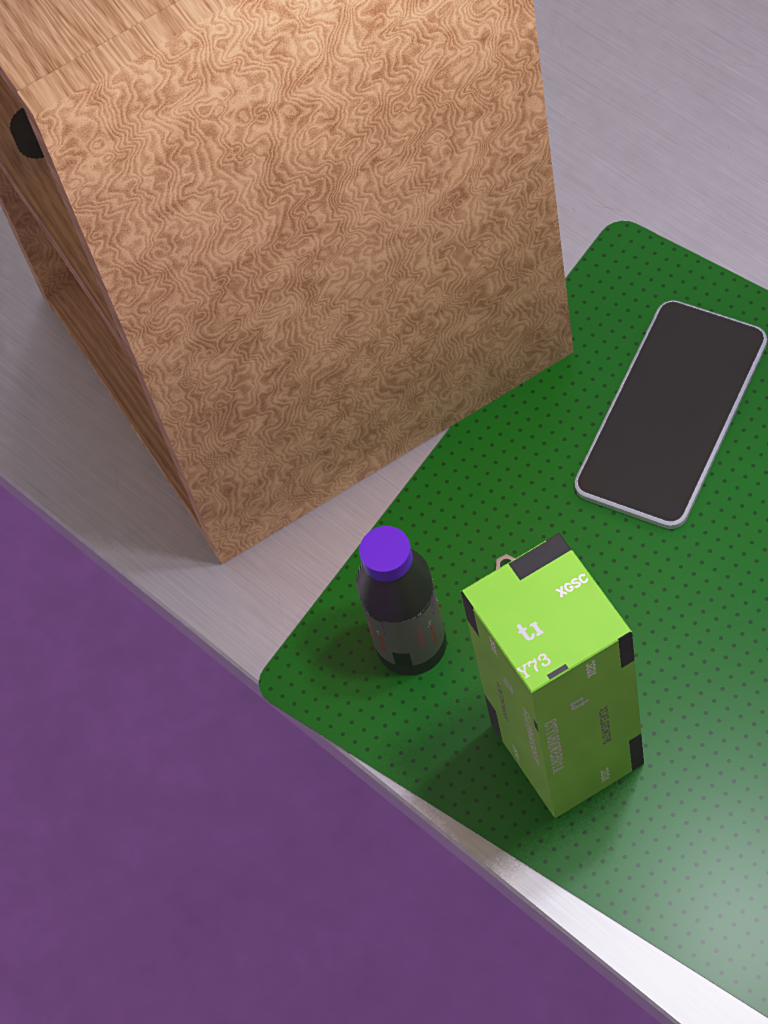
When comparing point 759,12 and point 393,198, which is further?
point 759,12

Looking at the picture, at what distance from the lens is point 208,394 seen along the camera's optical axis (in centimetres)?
142.9

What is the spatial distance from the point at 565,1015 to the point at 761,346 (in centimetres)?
78.4

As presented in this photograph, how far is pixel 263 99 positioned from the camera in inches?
49.24

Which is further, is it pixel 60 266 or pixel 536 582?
pixel 60 266

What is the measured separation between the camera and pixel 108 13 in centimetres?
119.0

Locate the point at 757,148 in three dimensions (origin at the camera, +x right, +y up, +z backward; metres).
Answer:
(0.259, 0.252, -1.689)

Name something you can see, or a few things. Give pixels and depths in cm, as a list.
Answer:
- bottle (400, 603): 144.9 cm

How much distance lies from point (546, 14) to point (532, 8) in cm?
46.1

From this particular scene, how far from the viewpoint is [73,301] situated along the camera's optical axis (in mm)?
1680

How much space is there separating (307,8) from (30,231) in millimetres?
455

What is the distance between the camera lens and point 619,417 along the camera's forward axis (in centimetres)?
159.2

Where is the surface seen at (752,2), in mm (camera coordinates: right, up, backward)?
(265, 366, -1748)

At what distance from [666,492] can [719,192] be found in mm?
242

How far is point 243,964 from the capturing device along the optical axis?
221.1cm

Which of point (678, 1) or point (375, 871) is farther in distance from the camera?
point (375, 871)

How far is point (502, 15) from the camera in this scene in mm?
1307

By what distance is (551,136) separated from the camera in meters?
1.716
